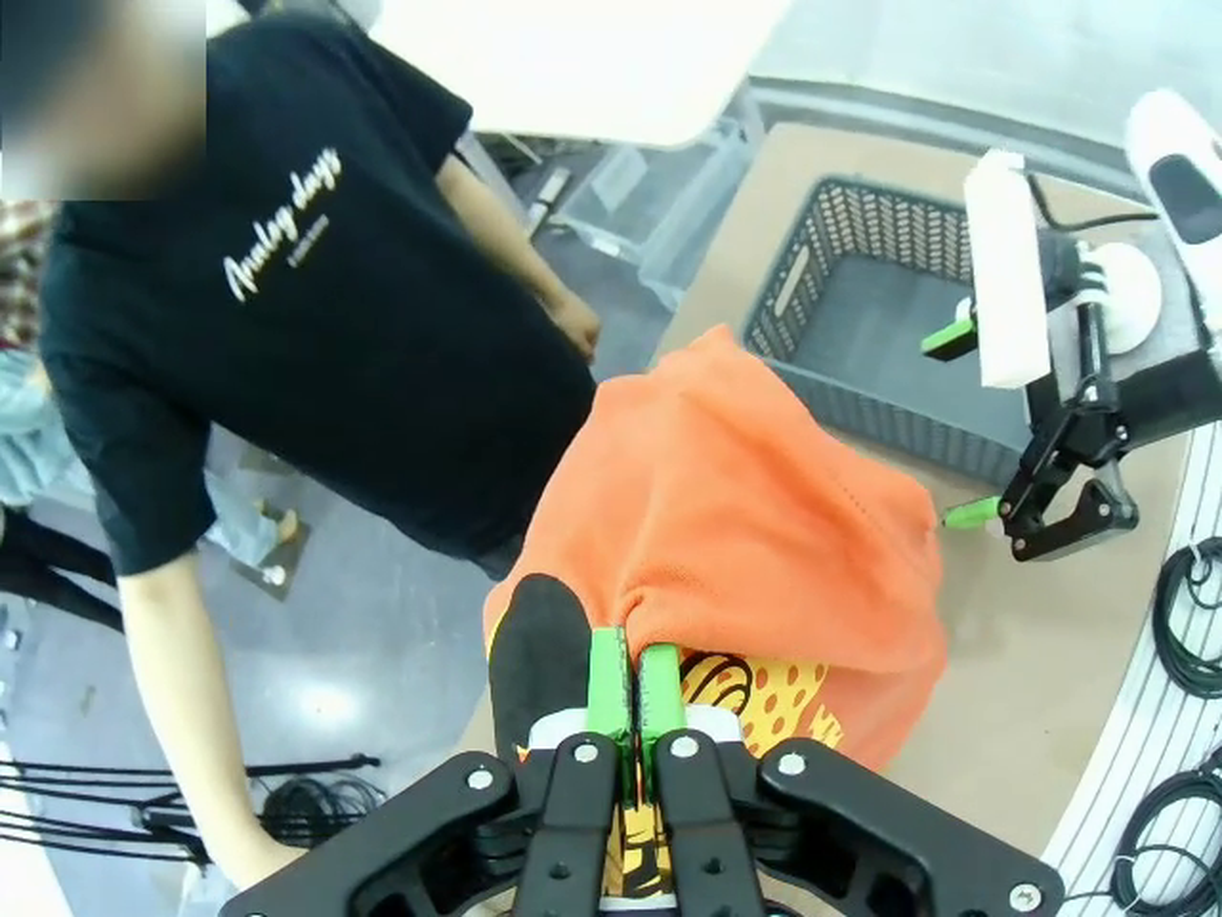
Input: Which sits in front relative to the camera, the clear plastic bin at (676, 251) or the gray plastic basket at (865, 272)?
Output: The gray plastic basket.
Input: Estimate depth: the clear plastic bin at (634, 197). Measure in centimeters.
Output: About 208.5 cm.
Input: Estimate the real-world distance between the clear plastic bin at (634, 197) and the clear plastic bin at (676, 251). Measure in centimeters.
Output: About 43.0 cm.
